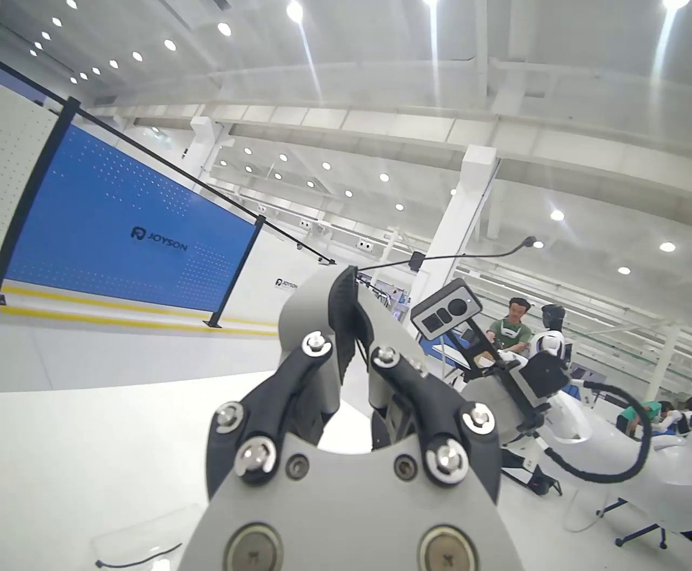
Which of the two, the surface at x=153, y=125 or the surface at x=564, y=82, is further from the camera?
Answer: Comparing the surface at x=153, y=125 with the surface at x=564, y=82, the object at greater depth is the surface at x=153, y=125.
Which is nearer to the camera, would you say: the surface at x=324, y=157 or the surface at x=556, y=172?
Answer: In the depth comparison of the surface at x=324, y=157 and the surface at x=556, y=172, the closer one is the surface at x=556, y=172.
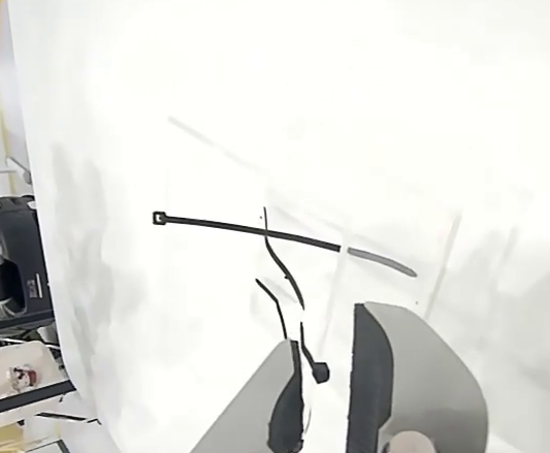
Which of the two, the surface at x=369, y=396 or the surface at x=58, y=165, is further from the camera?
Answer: Comparing the surface at x=369, y=396 with the surface at x=58, y=165, the object at greater depth is the surface at x=58, y=165.
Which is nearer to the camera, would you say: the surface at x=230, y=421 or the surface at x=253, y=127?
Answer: In the depth comparison of the surface at x=230, y=421 and the surface at x=253, y=127, the closer one is the surface at x=230, y=421.
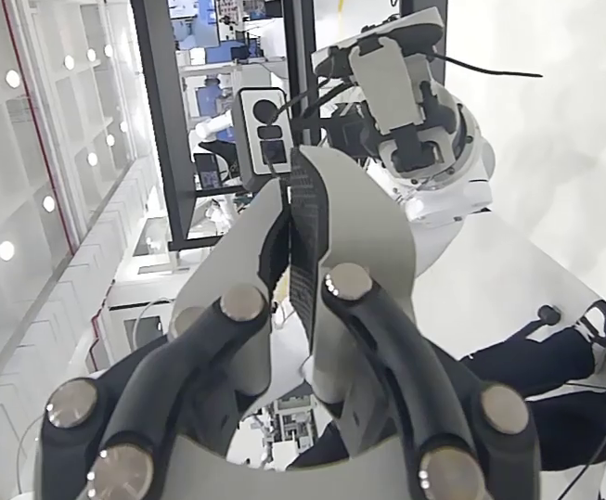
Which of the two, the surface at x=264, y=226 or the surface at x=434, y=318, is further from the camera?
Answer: Comparing the surface at x=264, y=226 with the surface at x=434, y=318, the object at greater depth is the surface at x=434, y=318.
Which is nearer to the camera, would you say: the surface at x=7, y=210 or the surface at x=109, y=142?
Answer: In the depth comparison of the surface at x=7, y=210 and the surface at x=109, y=142, the closer one is the surface at x=7, y=210.
